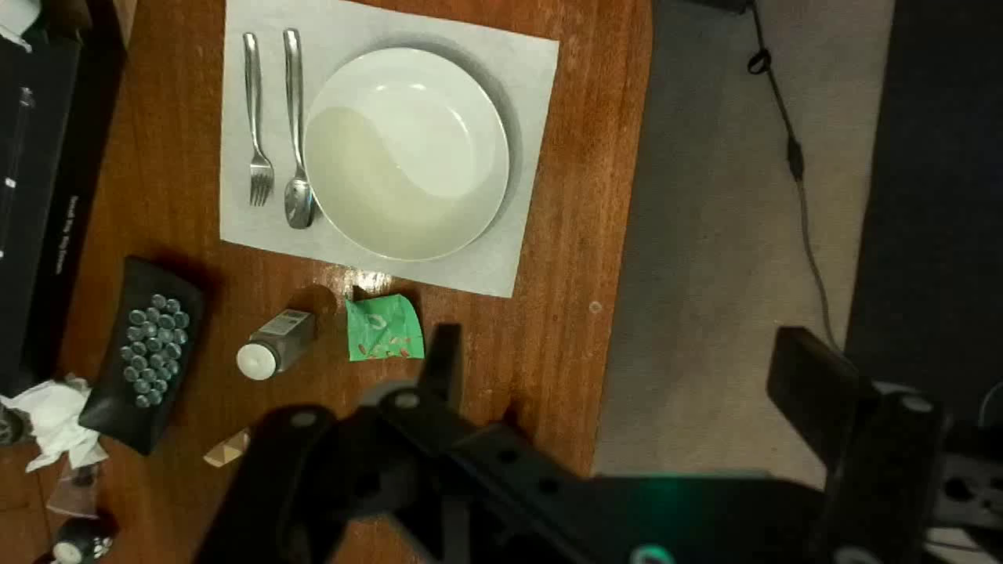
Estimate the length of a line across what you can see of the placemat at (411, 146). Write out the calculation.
Actual size ≈ 35.2 cm
Endpoints: (221, 110), (535, 170)
Size in pixels = sqrt((535 - 221)^2 + (170 - 110)^2) = 320 px
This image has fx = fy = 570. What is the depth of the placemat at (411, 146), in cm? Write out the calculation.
Depth = focal length * actual size / size in pixels = 570 * 35.2 / 320 = 62.7 cm
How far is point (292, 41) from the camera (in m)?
0.602
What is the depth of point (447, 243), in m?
0.622
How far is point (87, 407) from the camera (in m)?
0.716
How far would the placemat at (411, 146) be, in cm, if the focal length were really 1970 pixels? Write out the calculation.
Depth = focal length * actual size / size in pixels = 1970 * 35.2 / 320 = 216.7 cm
